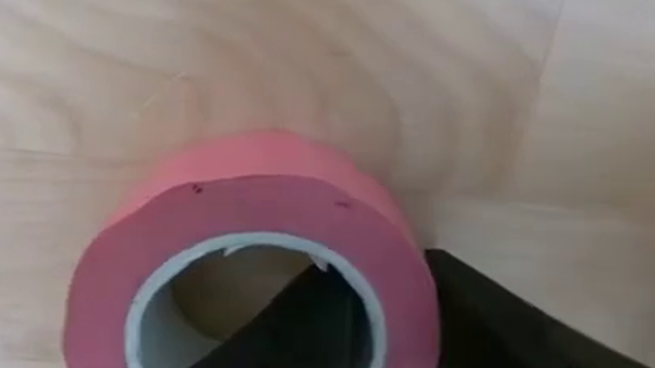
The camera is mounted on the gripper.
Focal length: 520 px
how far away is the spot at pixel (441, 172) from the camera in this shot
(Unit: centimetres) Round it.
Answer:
Looks like 10 centimetres.
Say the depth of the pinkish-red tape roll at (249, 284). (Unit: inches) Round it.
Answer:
The pinkish-red tape roll at (249, 284) sits about 4 inches away.
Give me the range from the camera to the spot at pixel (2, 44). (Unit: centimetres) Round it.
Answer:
It's about 9 centimetres away.
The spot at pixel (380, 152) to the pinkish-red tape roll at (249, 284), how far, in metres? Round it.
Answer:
0.04 metres or so.
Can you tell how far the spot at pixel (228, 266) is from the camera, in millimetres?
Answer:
About 97 millimetres.
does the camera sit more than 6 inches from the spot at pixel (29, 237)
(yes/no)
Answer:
no
